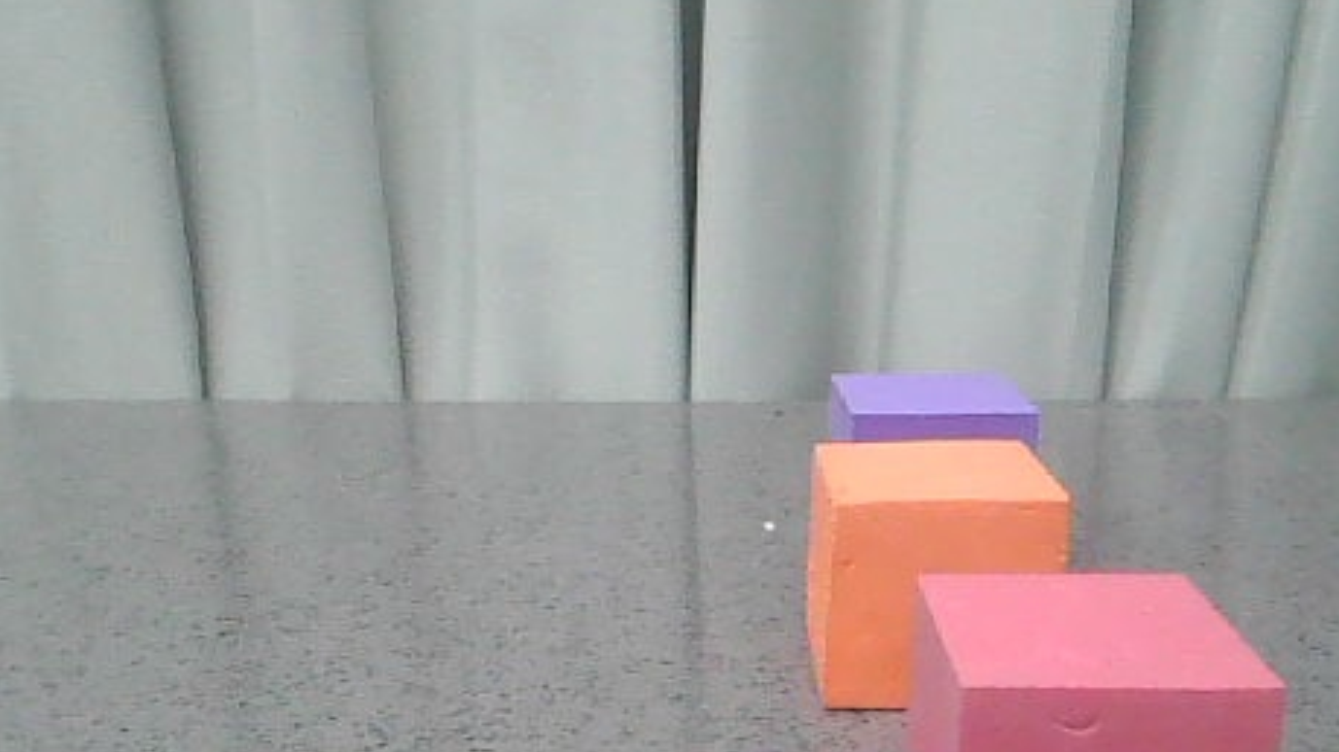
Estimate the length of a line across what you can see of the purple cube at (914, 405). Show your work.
Physical span ≈ 6.7 cm
Opposite edges: (831, 402), (1035, 411)
Apparent span = √((1035 - 831)² + (411 - 402)²) = 204 px
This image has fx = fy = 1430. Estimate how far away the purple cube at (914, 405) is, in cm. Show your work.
Depth = focal length × physical span / apparent span = 1430 × 6.7 / 204 = 47.0 cm
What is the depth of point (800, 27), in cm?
67.8
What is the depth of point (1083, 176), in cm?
70.1
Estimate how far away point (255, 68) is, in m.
0.670
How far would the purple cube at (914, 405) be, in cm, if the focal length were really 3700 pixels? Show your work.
Depth = focal length × physical span / apparent span = 3700 × 6.7 / 204 = 121.5 cm
